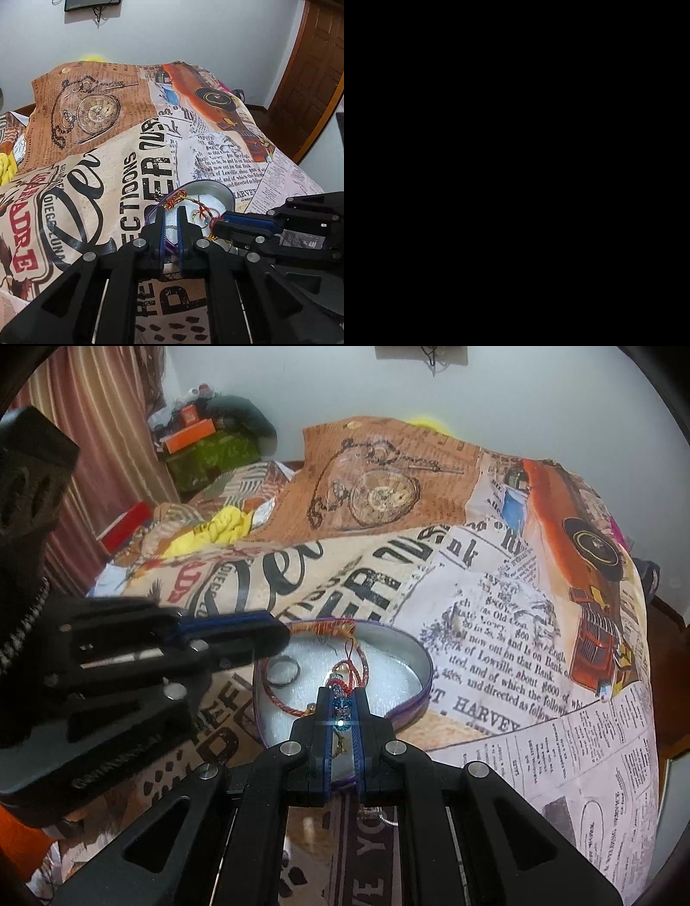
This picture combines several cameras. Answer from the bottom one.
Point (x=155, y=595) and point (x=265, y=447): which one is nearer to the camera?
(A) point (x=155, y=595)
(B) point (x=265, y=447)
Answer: (A) point (x=155, y=595)
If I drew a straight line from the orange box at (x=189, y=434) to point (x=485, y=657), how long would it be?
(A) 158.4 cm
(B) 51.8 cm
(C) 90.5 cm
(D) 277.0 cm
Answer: (A) 158.4 cm
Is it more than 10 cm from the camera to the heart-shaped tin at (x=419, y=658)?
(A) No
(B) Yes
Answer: (B) Yes
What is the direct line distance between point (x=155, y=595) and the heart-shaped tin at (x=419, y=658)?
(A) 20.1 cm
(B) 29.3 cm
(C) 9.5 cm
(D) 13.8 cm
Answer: (B) 29.3 cm
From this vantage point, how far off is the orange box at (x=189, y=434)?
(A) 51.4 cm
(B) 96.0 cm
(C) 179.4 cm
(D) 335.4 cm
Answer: (B) 96.0 cm
